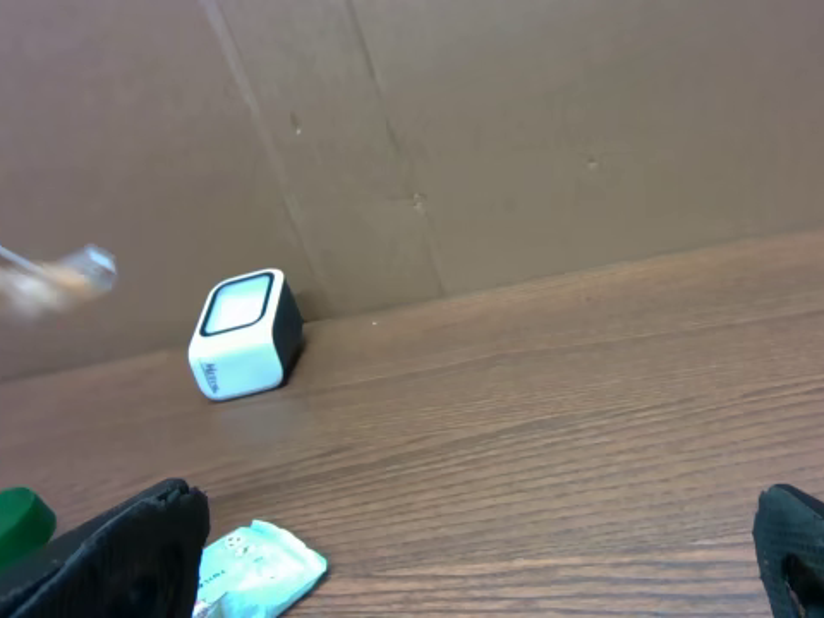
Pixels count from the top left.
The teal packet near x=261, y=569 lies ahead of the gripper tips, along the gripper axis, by 0.15 m.
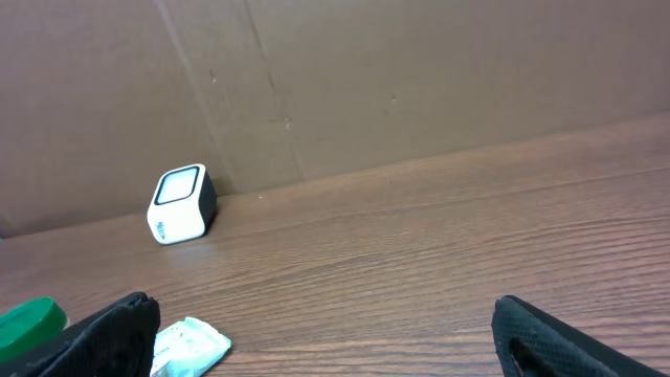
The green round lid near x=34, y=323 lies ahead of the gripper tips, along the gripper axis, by 0.16 m.
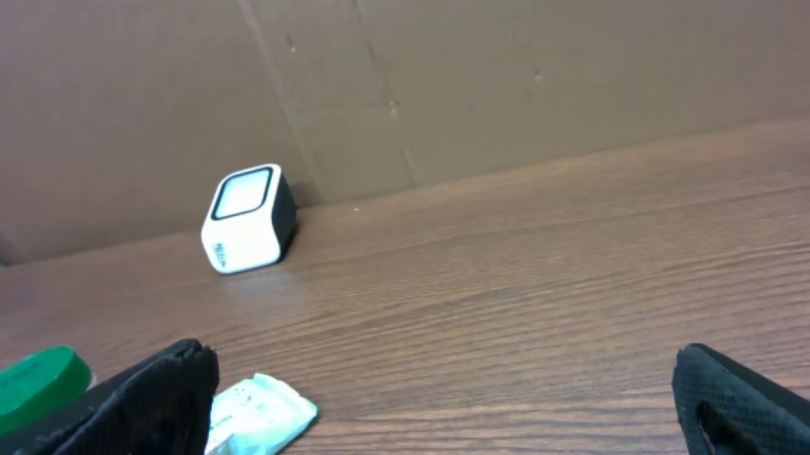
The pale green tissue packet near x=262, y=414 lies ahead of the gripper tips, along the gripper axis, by 0.15 m.
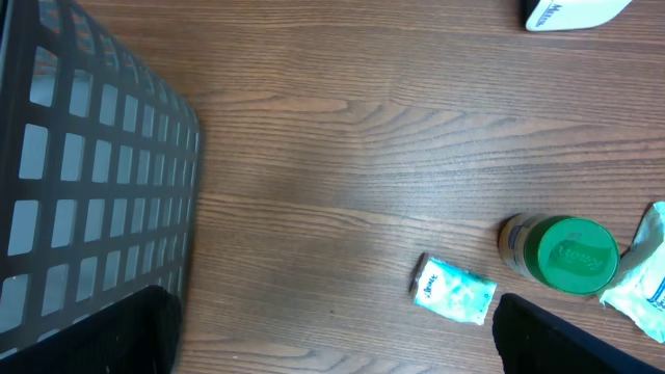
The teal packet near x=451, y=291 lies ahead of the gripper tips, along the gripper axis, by 0.19 m.
